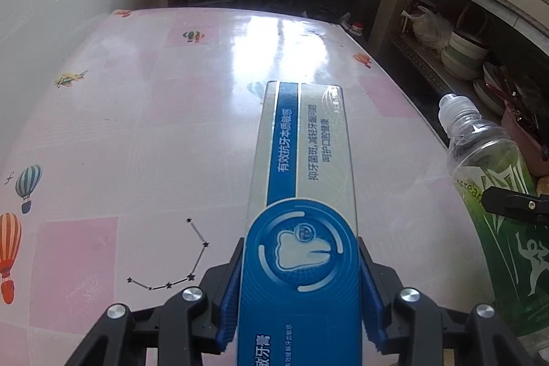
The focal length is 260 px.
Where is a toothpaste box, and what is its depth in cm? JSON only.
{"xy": [300, 329], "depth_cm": 8.2}
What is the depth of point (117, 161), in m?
0.207
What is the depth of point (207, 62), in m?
0.329
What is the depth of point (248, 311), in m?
0.085
